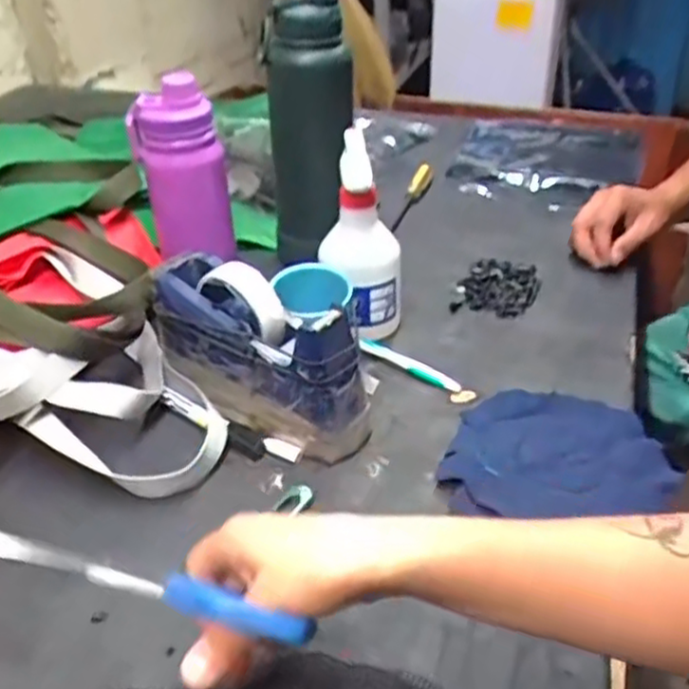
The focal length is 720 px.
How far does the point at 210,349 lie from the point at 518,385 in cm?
27.0

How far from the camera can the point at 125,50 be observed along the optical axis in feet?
5.337

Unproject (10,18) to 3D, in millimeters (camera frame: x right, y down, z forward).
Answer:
(-674, -659, 1462)

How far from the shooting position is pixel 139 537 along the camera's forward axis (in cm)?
54.0

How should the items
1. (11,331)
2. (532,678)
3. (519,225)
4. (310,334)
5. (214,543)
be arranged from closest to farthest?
1. (214,543)
2. (532,678)
3. (310,334)
4. (11,331)
5. (519,225)

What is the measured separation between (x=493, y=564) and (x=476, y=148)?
1041 mm

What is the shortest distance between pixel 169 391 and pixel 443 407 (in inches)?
9.52

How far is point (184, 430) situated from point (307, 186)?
1.065 ft

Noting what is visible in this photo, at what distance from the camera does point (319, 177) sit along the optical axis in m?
0.793

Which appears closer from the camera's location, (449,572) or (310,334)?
(449,572)

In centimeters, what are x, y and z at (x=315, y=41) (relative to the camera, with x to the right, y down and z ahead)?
(-2.8, -29.4, 70.2)

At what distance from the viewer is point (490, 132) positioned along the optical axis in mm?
1220

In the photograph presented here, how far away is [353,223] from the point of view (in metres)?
0.676

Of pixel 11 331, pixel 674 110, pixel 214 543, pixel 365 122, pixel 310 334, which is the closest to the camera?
pixel 214 543

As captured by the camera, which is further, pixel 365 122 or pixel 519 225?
pixel 365 122

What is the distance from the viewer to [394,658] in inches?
17.15

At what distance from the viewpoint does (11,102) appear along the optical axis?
3.924ft

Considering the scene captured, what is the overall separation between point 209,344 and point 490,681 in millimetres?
328

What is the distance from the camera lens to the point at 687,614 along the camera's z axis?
0.338 metres

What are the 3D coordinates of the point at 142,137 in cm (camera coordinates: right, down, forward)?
(-19.2, -19.8, 68.9)

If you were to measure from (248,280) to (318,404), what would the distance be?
0.383 ft

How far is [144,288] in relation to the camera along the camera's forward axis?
2.076 feet

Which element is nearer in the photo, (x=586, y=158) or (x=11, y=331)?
(x=11, y=331)
